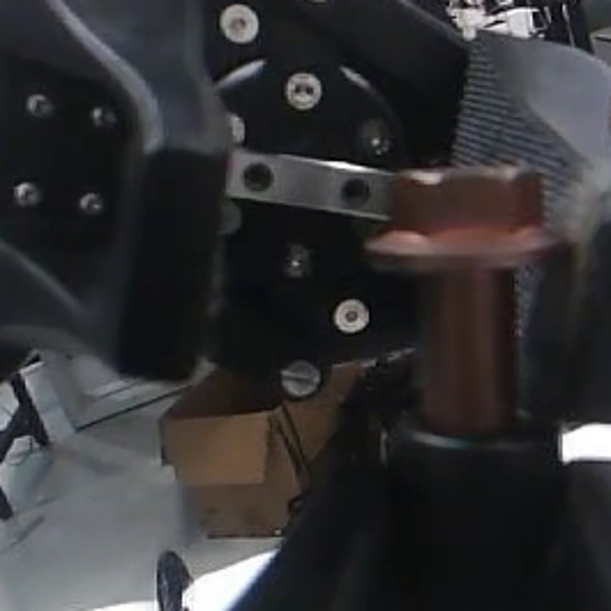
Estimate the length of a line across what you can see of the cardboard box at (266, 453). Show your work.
Real size ≈ 29.8 cm
Endpoints: (165, 457), (321, 451)
Size in pixels = √((321 - 165)² + (457 - 451)²) = 156 px
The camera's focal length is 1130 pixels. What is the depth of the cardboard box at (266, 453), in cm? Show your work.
Depth = focal length × real size / size in pixels = 1130 × 29.8 / 156 = 215.9 cm
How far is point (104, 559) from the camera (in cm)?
222.6
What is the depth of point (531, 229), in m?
0.103
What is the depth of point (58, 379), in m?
3.028
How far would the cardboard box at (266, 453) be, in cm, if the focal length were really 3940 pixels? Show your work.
Depth = focal length × real size / size in pixels = 3940 × 29.8 / 156 = 752.6 cm
